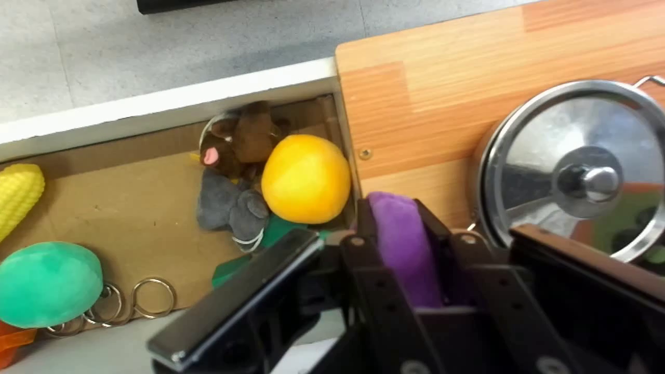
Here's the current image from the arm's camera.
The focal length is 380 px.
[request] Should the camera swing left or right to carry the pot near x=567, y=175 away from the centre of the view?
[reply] Left
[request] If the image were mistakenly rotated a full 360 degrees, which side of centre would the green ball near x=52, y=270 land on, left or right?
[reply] Left
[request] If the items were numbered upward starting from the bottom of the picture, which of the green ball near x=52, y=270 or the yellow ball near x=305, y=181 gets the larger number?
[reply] The yellow ball
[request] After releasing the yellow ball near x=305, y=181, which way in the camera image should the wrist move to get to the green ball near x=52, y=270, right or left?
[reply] Left
